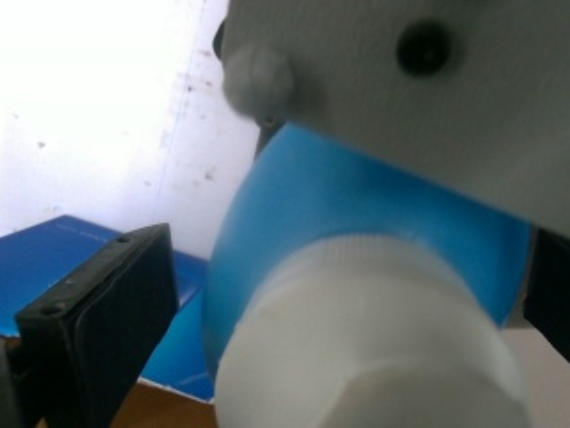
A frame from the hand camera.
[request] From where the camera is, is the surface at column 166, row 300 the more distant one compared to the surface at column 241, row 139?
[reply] Nope
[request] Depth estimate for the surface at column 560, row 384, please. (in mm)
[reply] 391 millimetres
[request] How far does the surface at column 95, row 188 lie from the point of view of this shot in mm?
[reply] 370 millimetres
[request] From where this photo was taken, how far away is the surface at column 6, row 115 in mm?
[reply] 361 millimetres
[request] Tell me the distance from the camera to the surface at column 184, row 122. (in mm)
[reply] 343 millimetres
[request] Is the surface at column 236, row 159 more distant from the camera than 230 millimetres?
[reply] Yep
